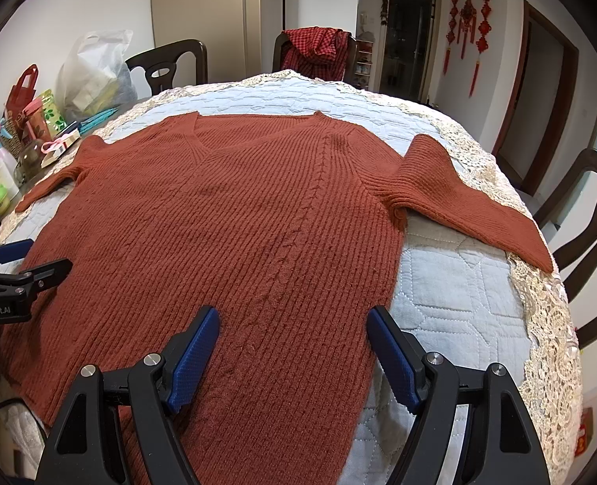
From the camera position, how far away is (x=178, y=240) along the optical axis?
0.14m

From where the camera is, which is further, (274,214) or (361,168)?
(361,168)

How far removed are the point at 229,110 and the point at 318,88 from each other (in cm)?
21.7

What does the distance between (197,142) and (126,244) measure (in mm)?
156

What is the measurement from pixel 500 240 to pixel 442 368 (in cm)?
15.8

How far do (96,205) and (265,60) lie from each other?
1100mm

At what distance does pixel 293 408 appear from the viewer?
0.08 metres

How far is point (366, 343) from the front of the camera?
0.11 meters

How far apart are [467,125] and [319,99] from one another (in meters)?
2.37

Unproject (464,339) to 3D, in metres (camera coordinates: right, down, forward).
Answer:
(0.097, 0.056, 0.109)

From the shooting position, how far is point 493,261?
149 mm

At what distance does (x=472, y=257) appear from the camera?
151 millimetres

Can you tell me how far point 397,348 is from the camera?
7.9cm

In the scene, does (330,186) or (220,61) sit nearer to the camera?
(330,186)

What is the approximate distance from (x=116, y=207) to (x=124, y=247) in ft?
0.20

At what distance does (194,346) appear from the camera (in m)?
0.08

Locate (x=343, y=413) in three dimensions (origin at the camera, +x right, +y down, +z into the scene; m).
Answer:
(0.020, 0.072, 0.082)

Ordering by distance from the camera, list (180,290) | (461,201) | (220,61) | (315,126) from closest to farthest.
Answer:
(180,290) < (461,201) < (315,126) < (220,61)

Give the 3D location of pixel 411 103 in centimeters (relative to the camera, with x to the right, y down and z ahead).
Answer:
(26.6, -32.6, 45.5)

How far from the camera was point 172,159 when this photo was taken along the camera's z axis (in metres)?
0.22

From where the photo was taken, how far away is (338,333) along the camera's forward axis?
10.8 cm

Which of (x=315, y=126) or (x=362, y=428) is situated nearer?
(x=362, y=428)

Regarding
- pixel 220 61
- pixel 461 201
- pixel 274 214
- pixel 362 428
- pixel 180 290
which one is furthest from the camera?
pixel 220 61
